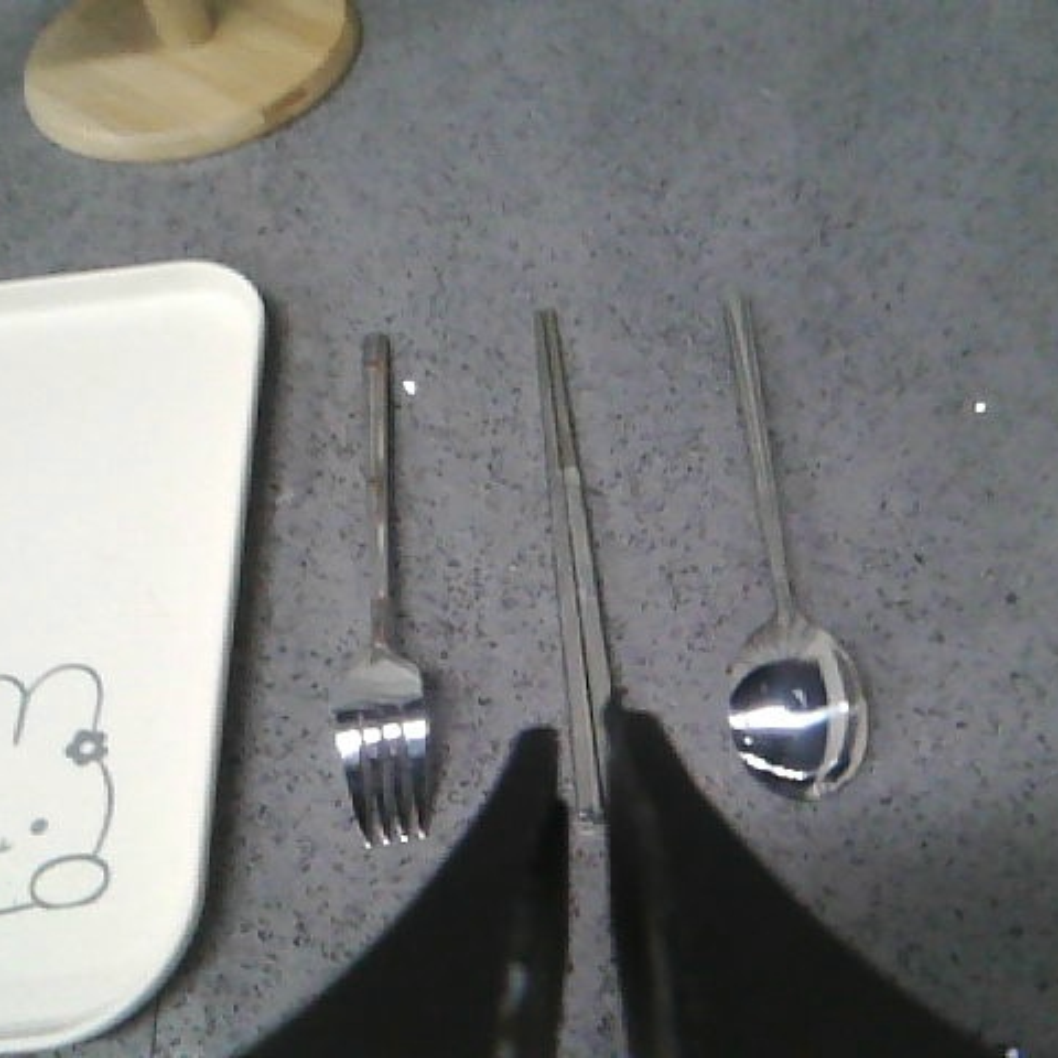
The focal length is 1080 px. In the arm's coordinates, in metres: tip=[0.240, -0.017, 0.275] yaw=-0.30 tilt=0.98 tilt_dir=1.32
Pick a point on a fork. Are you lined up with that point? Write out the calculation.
Fork: at (382, 715)
Where the gripper would land if it went straight down: (597, 804)
Offset right in the picture ≈ -0.069 m
Offset up in the picture ≈ 0.081 m
Picture right, in the arm's axes = (cos(yaw), sin(yaw)) = (cos(-0.30), sin(-0.30)) = (0.955, -0.296)
Picture up, in the arm's axes = (-sin(yaw), cos(yaw)) = (0.296, 0.955)
Move = offset right · picture right + offset up · picture up = -0.069 · (0.955, -0.296) + 0.081 · (0.296, 0.955) = (-0.042, 0.098) m
Goal = tip + move = (0.240, -0.017) + (-0.042, 0.098) = (0.198, 0.081) m
Length of the move = √((-0.042)² + 0.098²) = 0.107 m
Lined up (within 0.02 m)? 0.107 ≥ 0.02, so no
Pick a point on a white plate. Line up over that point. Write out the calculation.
White plate: at (62, 419)
Where the gripper would land if it went straight down: (597, 804)
Offset right in the picture ≈ -0.193 m
Offset up in the picture ≈ 0.201 m
Picture right, in the arm's axes = (cos(yaw), sin(yaw)) = (cos(-0.30), sin(-0.30)) = (0.955, -0.296)
Picture up, in the arm's axes = (-sin(yaw), cos(yaw)) = (0.296, 0.955)
Move = offset right · picture right + offset up · picture up = -0.193 · (0.955, -0.296) + 0.201 · (0.296, 0.955) = (-0.125, 0.249) m
Goal = tip + move = (0.240, -0.017) + (-0.125, 0.249) = (0.115, 0.232) m
Length of the move = √((-0.125)² + 0.249²) = 0.279 m
Lined up before the move (within 0.02 m)? 0.279 ≥ 0.02, so no
